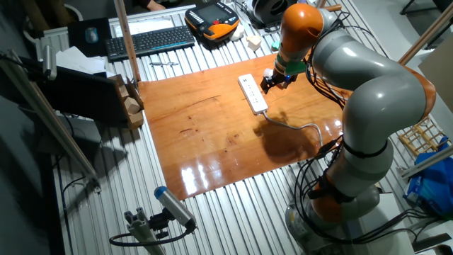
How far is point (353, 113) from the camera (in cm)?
72.2
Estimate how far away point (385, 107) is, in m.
0.69
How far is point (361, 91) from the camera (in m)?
0.72
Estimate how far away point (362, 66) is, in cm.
80.4
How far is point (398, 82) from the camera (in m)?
0.72
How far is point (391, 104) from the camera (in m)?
0.69
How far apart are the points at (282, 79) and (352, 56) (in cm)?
41.2
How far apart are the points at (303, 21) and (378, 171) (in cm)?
46.6
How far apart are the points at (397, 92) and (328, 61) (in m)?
0.20
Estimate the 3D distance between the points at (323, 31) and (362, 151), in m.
0.41
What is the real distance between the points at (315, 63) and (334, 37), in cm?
8.3
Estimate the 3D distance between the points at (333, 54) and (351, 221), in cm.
49.2
